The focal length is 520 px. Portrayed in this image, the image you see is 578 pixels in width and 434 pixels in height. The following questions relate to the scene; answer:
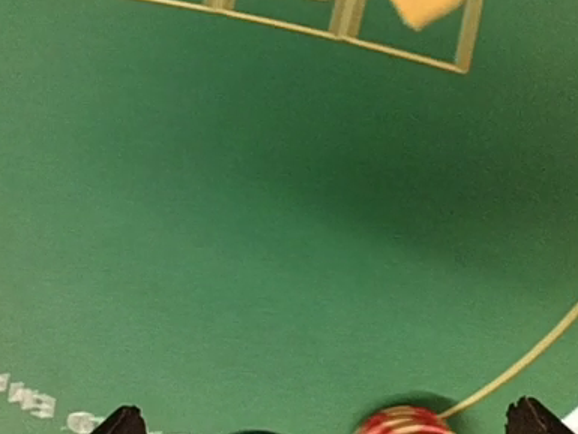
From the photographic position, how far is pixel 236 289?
0.601ft

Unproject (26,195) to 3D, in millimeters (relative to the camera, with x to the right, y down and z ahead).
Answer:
(-102, -7, 184)

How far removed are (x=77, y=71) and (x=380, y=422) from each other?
0.172 m

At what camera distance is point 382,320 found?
0.182m

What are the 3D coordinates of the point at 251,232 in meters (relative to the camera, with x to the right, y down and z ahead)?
(-0.013, 0.005, 0.181)

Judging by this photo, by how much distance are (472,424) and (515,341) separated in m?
0.037

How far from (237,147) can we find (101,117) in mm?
53

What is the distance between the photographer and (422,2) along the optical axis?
0.167m

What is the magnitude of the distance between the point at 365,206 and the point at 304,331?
0.050 m

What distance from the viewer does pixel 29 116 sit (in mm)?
181

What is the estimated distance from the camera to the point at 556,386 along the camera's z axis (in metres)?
0.181

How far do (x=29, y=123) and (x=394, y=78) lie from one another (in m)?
0.138

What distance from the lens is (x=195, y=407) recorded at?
190 mm

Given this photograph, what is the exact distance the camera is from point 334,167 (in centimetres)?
17.6

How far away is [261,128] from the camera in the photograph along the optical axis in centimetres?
17.6

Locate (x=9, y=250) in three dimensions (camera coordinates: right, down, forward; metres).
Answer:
(-0.112, 0.015, 0.188)

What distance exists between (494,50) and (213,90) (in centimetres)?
10.1

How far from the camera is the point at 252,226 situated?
180 millimetres
